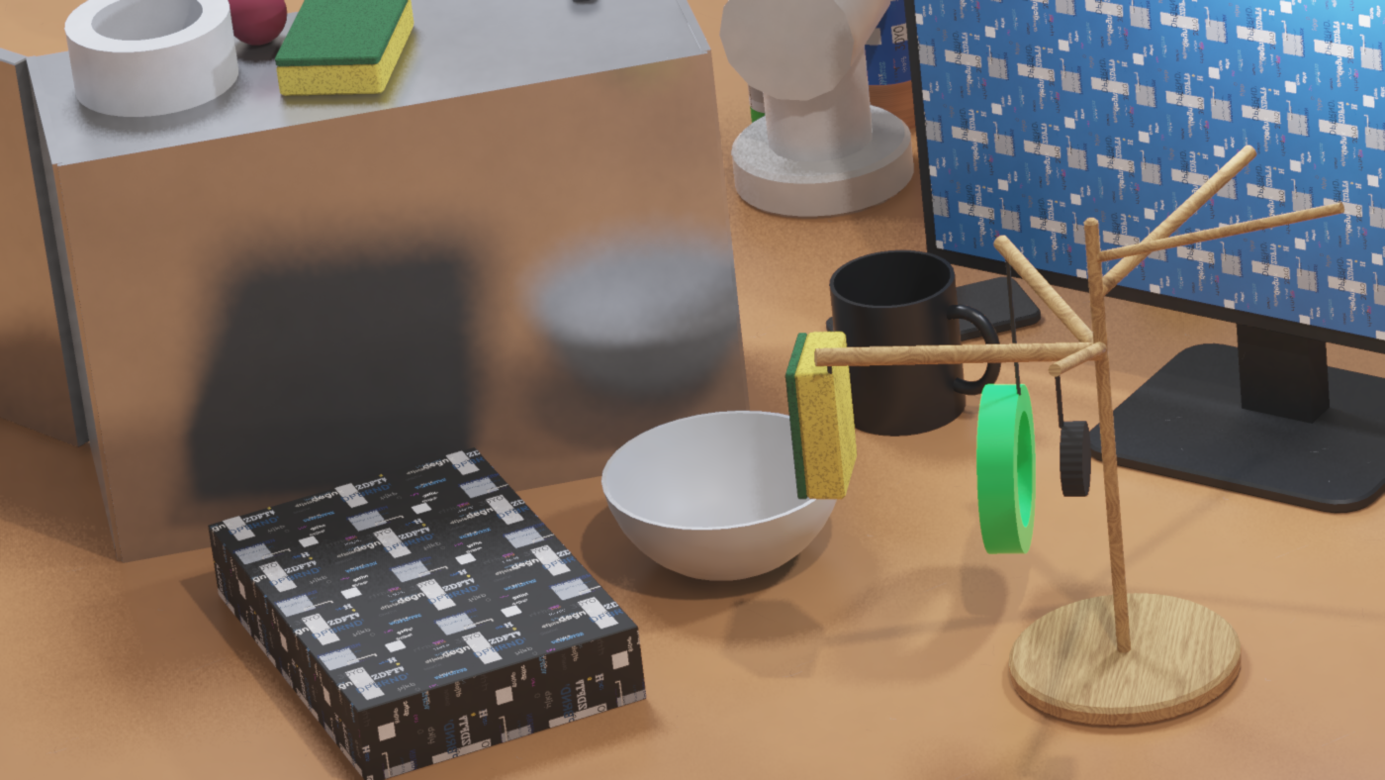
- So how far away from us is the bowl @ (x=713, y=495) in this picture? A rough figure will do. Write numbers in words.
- four hundred twenty centimetres
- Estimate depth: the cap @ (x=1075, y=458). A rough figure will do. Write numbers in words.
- three hundred sixty-seven centimetres
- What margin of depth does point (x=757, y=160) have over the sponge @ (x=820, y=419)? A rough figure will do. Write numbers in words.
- seventy-five centimetres
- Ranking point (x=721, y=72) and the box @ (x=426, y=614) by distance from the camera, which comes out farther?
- point (x=721, y=72)
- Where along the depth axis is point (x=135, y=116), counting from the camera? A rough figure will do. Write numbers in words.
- four hundred fourteen centimetres
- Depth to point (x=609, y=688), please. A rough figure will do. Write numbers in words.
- three hundred ninety-eight centimetres
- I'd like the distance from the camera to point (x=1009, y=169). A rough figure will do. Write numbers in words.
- four hundred twenty-five centimetres
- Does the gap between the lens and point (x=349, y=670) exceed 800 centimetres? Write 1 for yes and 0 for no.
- 0
